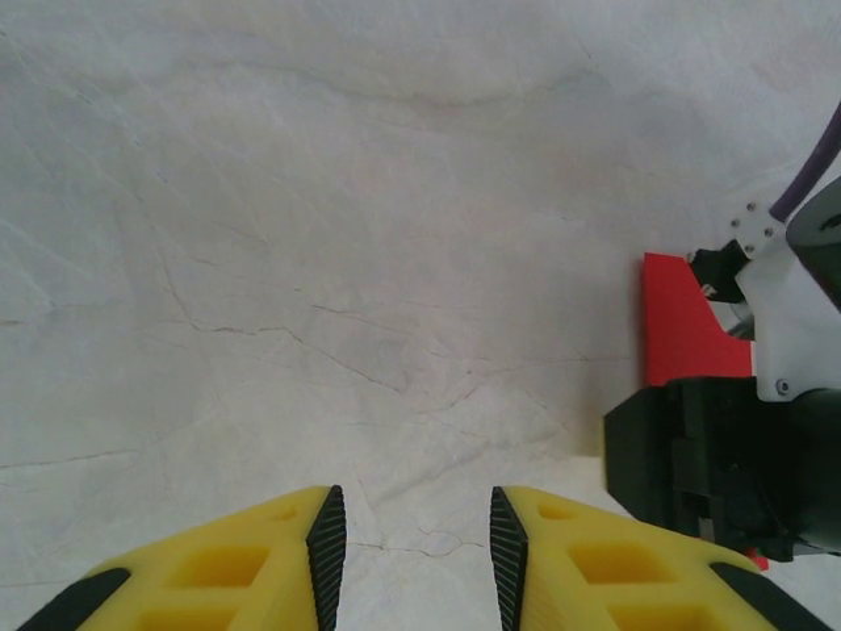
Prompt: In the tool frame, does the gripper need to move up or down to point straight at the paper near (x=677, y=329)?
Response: down

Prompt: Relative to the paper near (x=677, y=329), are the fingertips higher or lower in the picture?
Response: lower

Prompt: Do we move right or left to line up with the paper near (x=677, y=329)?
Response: right

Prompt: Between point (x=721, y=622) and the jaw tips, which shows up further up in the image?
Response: the jaw tips

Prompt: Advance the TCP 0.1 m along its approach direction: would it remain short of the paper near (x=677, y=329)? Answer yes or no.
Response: yes

